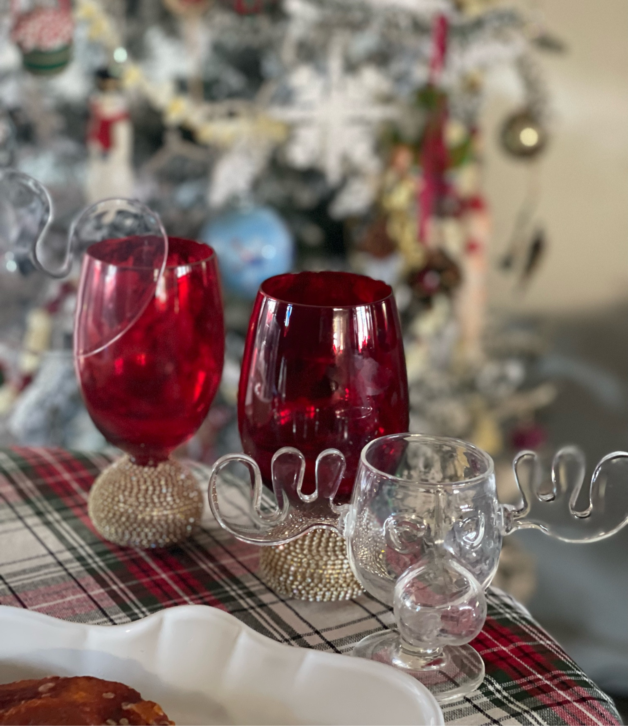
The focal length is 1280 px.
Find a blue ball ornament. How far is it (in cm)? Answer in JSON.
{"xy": [249, 247], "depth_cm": 114.9}
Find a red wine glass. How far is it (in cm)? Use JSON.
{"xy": [145, 371], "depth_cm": 67.5}
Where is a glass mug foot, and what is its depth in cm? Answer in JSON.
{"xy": [431, 668], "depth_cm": 61.8}
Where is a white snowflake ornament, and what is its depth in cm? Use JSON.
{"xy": [334, 117], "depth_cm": 117.6}
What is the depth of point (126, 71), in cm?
113.3
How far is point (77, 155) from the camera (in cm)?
116.9
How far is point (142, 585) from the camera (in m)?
0.669
